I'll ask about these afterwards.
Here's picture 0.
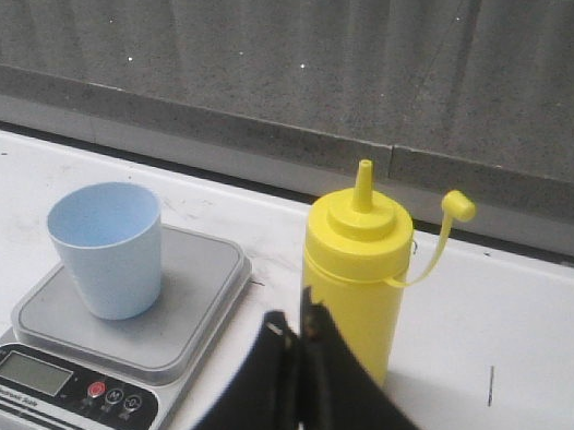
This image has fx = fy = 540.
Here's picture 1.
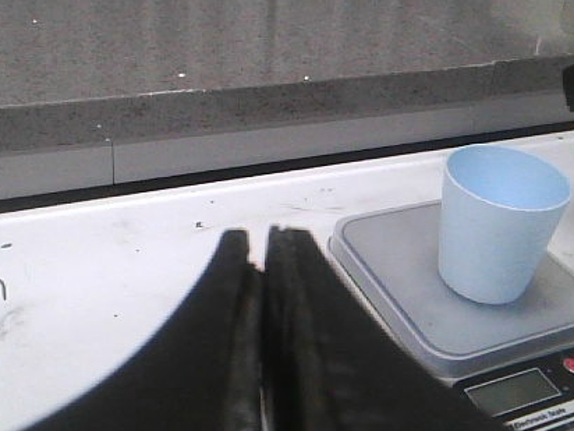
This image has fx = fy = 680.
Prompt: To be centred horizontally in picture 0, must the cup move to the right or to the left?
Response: right

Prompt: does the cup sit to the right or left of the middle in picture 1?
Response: right

